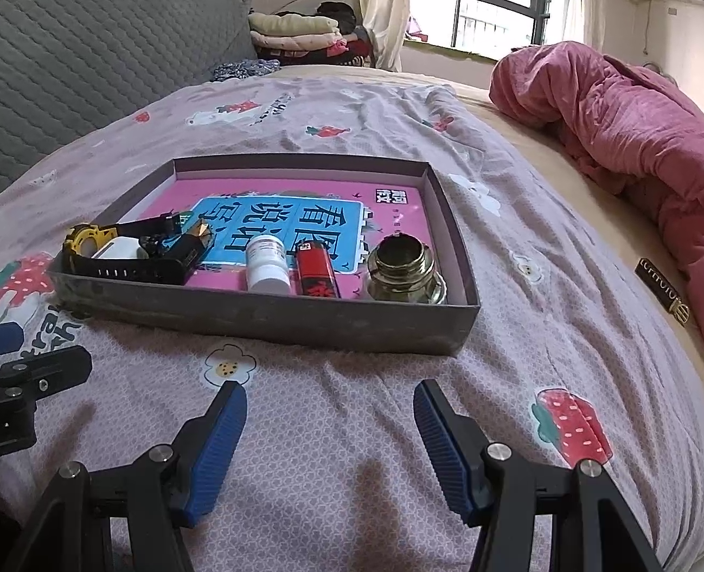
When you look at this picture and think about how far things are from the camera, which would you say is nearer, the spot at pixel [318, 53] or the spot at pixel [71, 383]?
the spot at pixel [71, 383]

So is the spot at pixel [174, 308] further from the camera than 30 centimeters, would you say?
no

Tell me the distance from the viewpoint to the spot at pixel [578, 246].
29.4 centimeters

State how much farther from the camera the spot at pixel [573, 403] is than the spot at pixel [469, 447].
8.6 centimeters

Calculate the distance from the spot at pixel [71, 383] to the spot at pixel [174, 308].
8.0 centimeters

